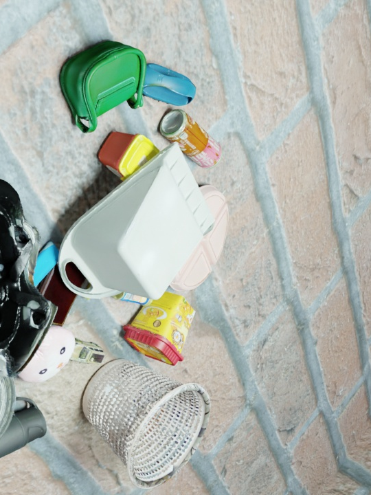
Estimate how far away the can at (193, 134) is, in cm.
118.0
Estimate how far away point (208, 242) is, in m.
1.29
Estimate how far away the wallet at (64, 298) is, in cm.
112.0
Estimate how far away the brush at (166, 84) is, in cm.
107.5
